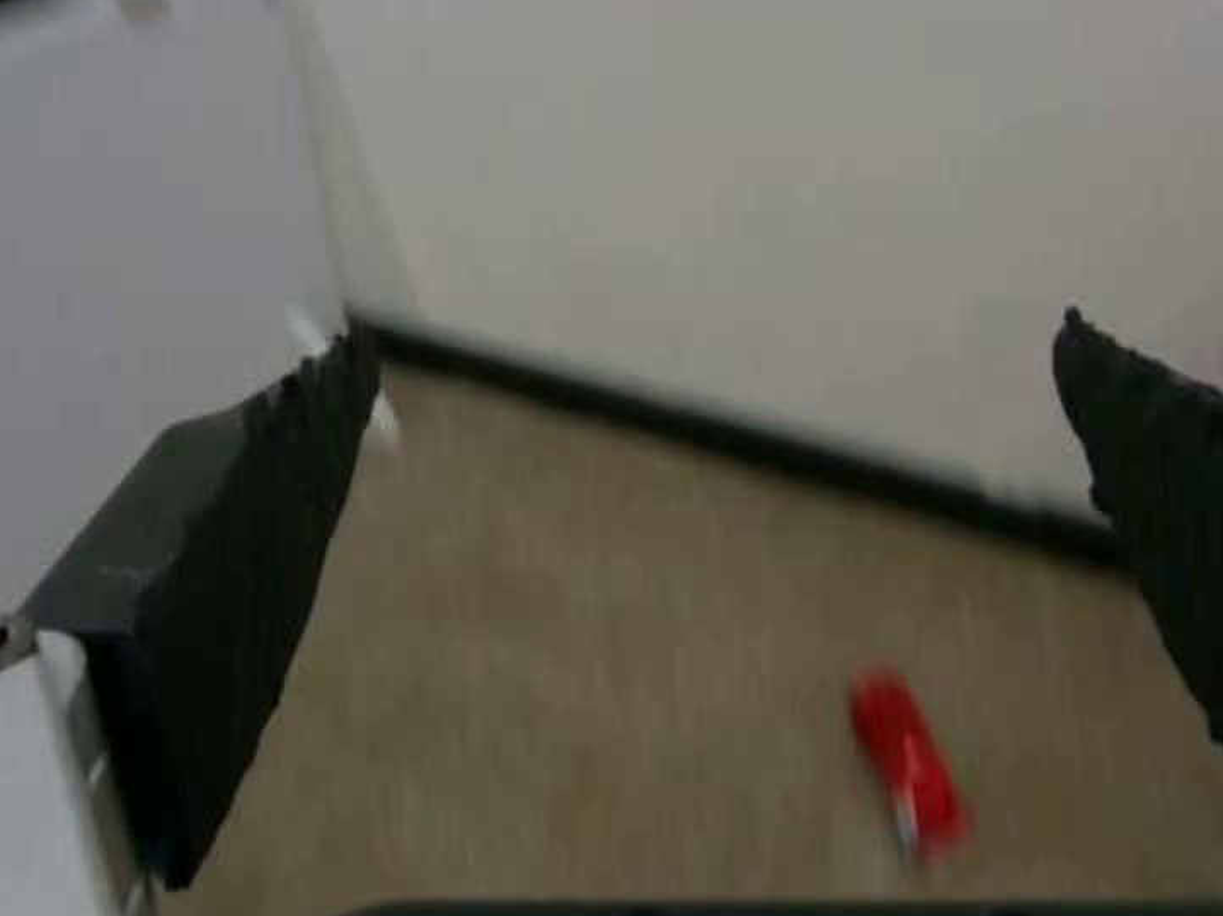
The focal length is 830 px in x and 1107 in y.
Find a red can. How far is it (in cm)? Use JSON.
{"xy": [908, 767], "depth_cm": 65.5}
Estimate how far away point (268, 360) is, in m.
0.94
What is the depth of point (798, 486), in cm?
92.7
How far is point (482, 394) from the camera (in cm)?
105.1
